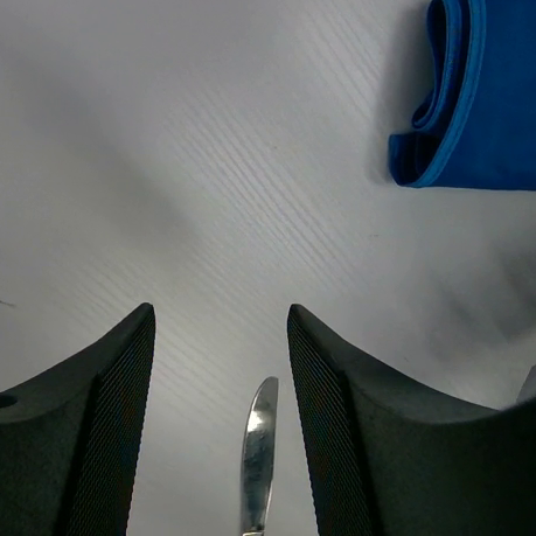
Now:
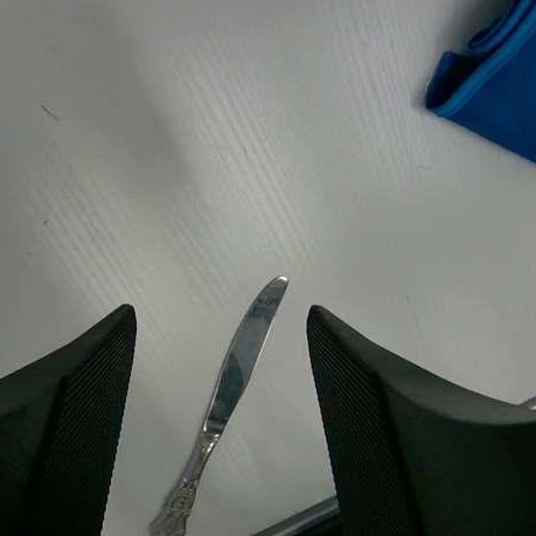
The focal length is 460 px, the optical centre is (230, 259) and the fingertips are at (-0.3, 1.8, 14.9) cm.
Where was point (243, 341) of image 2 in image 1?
[252, 444]
